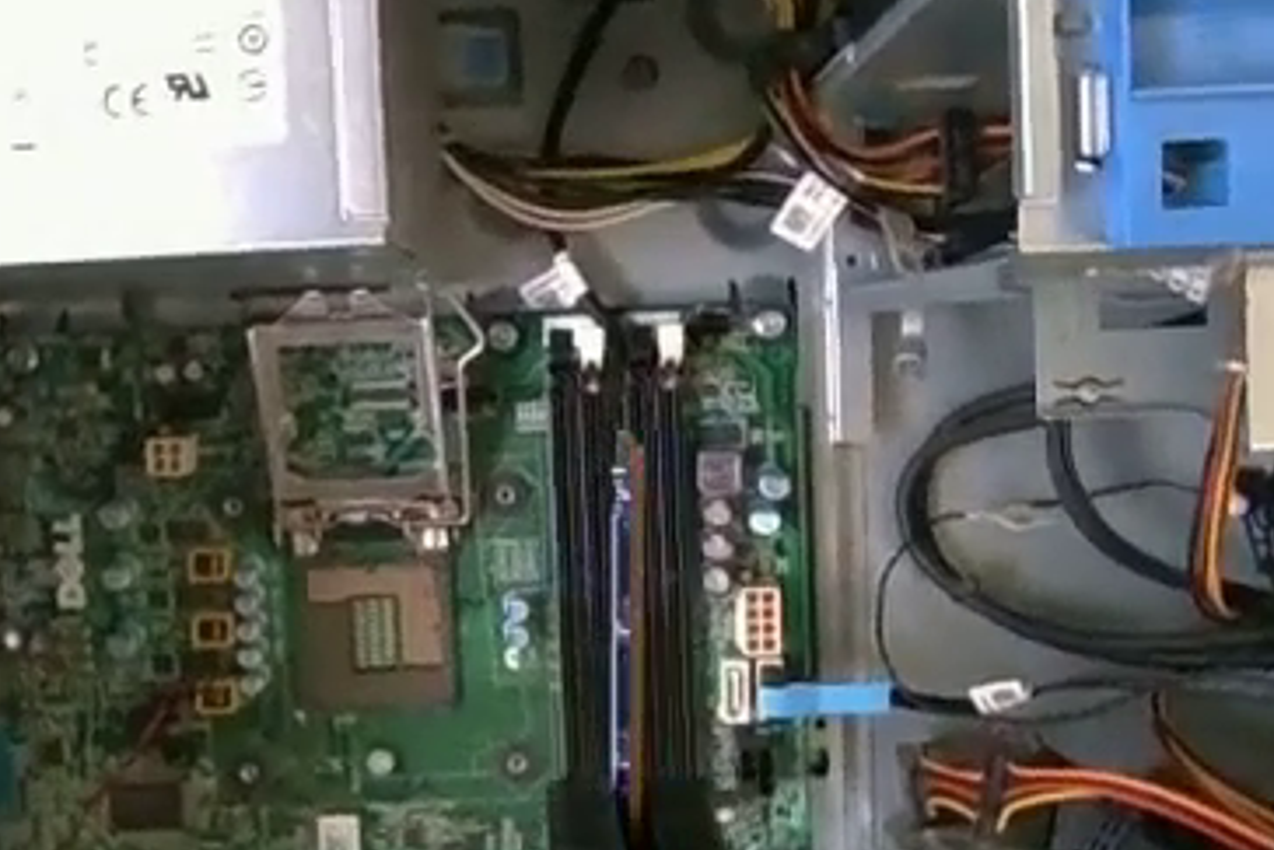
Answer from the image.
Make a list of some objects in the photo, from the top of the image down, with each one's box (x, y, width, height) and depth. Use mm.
black cable bundle: [550, 332, 66, 455], 371 mm
orange wire bundle: [1190, 364, 56, 259], 327 mm
black cable bundle: [1046, 420, 144, 171], 363 mm

